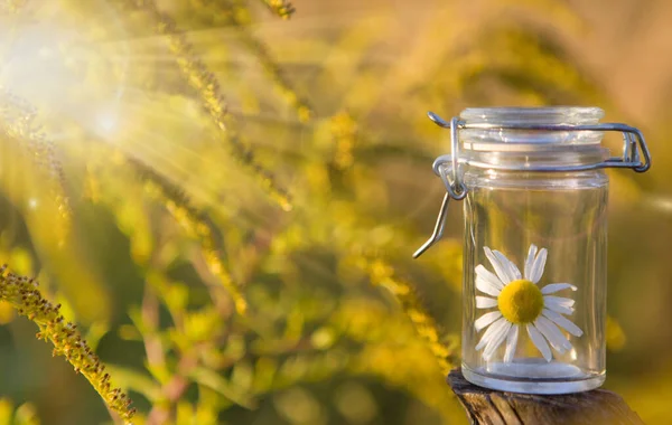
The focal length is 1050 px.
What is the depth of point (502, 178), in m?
0.347
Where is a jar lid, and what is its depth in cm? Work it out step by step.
Pixel: (528, 139)
Edge pixels: (460, 131), (598, 122)
Span in pixels = sqrt((598 - 460)^2 + (131 - 122)^2) = 138 px
Physical span ≈ 4.3 cm
Distance from the camera = focal length * physical span / span in pixels = 1050 * 4.3 / 138 = 32.7 cm
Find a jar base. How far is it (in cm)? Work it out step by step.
Pixel: (533, 377)
Edge pixels: (463, 374), (604, 380)
Span in pixels = sqrt((604 - 463)^2 + (380 - 374)^2) = 141 px
Physical span ≈ 4.5 cm
Distance from the camera = focal length * physical span / span in pixels = 1050 * 4.5 / 141 = 33.5 cm
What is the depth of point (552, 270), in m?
0.355
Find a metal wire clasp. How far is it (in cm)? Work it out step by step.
Pixel: (458, 161)
Edge pixels: (438, 175), (642, 137)
Span in pixels = sqrt((642 - 438)^2 + (175 - 137)^2) = 208 px
Physical span ≈ 6.7 cm
Distance from the camera = focal length * physical span / span in pixels = 1050 * 6.7 / 208 = 33.8 cm
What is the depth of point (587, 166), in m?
0.334
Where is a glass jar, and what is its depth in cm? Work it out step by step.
Pixel: (534, 242)
Edge pixels: (532, 110), (534, 392)
Span in pixels = sqrt((534 - 532)^2 + (392 - 110)^2) = 282 px
Physical span ≈ 9.2 cm
Distance from the camera = focal length * physical span / span in pixels = 1050 * 9.2 / 282 = 34.3 cm
